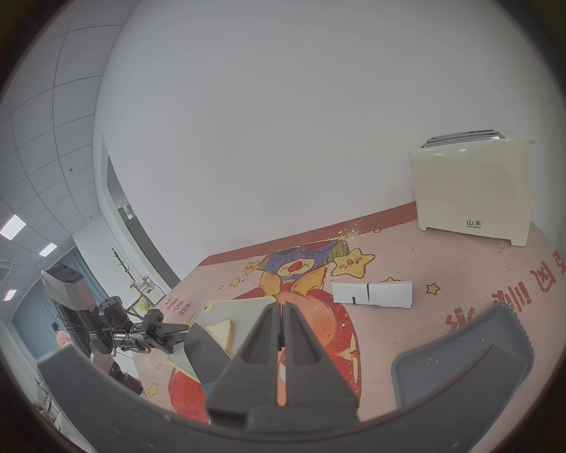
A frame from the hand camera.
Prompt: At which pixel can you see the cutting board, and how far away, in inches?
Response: (241, 307), 12.2 in

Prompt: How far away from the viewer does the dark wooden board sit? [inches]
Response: I don't see any dark wooden board in this image.

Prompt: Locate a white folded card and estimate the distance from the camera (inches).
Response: (372, 293), 7.1 in

